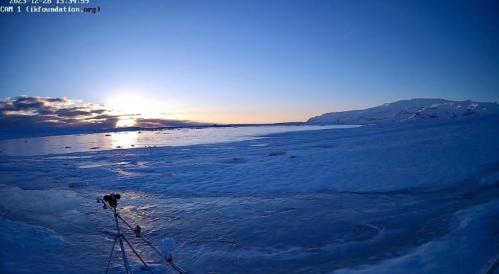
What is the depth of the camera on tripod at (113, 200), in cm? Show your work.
Edge pixels: (103, 198), (120, 198)
Physical size: about 33.5 cm
Size in the image = 120 - 103 = 17 px
Focal length: about 250 px
Distance from the camera = focal length * physical size / size in the image = 250 * 33.5 / 17 = 492.6 cm
